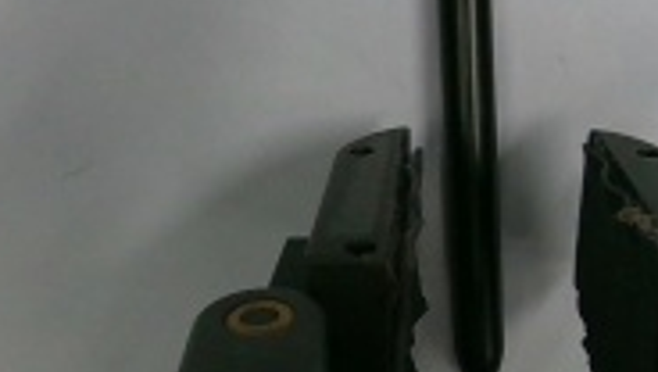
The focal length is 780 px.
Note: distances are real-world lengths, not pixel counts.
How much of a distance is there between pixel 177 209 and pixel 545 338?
2.33 inches

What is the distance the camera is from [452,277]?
11.5 cm

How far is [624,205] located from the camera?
0.080 m

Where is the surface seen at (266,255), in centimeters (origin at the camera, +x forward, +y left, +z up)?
(11.9, 0.9, -1.0)

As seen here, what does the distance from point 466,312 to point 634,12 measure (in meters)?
0.050

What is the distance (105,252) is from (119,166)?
0.013 m

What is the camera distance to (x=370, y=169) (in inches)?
3.41

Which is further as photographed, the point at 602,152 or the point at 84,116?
the point at 84,116

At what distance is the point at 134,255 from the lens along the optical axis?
0.393 feet

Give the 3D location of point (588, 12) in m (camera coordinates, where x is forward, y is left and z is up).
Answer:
(0.108, -0.038, 0.025)

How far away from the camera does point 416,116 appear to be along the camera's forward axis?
0.113 meters

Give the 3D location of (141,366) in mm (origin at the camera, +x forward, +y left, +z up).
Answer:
(123, 28, -27)

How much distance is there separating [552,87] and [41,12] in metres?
0.074

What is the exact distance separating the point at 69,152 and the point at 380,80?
0.046 meters

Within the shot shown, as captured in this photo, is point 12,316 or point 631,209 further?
point 12,316

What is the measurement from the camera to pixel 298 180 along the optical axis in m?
0.116

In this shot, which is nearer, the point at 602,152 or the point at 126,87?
the point at 602,152

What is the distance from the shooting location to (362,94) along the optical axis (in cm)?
11.3

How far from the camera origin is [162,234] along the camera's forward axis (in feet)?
0.390

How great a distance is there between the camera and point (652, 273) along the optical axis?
7.1cm
